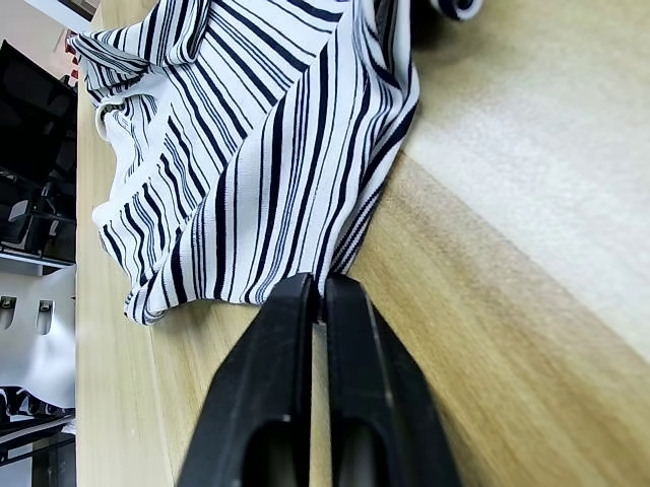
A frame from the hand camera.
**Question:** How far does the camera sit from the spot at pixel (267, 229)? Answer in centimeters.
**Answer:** 11.9 cm or so.

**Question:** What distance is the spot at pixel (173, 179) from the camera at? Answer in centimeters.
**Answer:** That's 18.3 cm.

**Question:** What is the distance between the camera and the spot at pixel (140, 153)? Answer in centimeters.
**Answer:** The spot at pixel (140, 153) sits about 21.9 cm away.

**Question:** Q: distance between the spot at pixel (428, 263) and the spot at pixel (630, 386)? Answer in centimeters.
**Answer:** I'd say 4.3 cm.

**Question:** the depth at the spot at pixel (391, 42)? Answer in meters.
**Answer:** That's 0.090 m.

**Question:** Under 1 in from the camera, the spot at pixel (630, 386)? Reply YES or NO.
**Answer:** NO.

